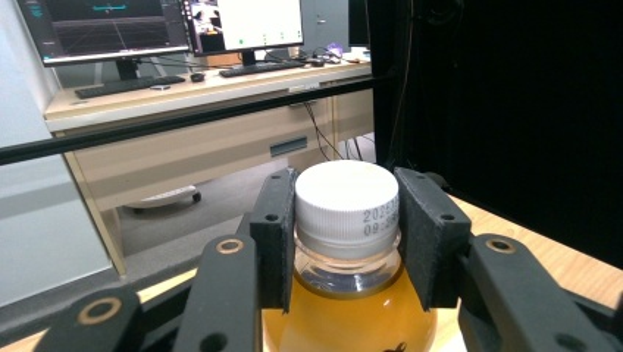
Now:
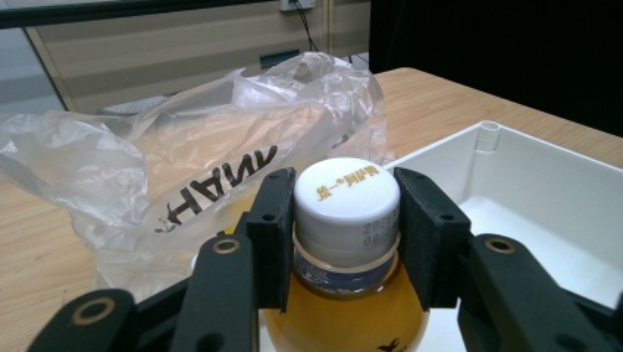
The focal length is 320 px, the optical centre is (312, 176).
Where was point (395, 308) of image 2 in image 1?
moved
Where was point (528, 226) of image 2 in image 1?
out of view
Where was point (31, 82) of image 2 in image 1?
[58, 190]
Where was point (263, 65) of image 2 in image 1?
[273, 153]
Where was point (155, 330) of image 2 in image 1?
on the gripper
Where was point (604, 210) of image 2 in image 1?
out of view
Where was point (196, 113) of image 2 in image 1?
hidden
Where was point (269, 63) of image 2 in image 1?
[279, 151]
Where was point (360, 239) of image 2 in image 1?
moved
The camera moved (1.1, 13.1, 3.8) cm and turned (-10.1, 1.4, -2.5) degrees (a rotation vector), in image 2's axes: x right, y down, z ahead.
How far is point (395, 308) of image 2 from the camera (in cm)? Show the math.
Same point in image 1: it moved, so can't triangulate
Estimated depth ≈ 8.2 cm
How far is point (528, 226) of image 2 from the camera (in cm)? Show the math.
Same point in image 1: out of view, so can't triangulate
Estimated depth ≈ 29.9 cm
